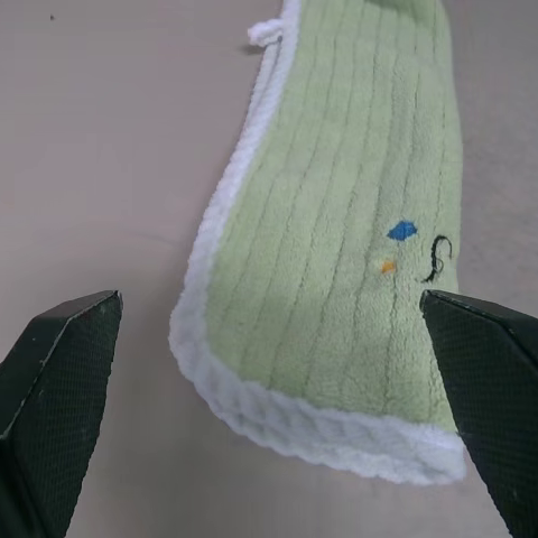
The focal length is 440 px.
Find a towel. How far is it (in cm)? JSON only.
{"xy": [300, 341], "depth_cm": 15.1}
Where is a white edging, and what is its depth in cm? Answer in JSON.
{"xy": [392, 448], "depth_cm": 13.4}
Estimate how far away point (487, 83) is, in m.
0.247
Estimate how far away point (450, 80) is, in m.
0.234
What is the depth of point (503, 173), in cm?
20.8
